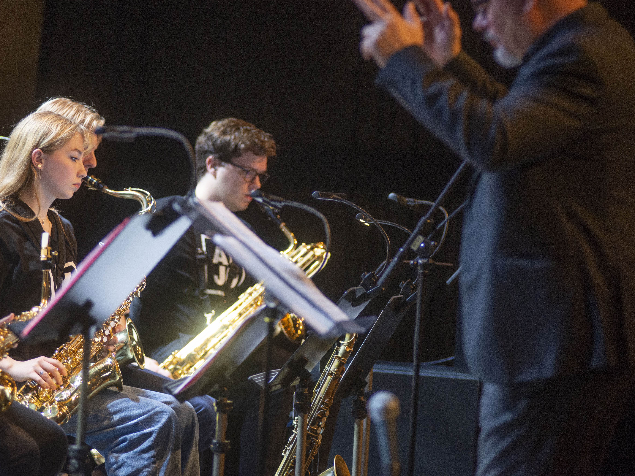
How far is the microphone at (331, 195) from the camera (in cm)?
750.0
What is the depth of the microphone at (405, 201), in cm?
760.0
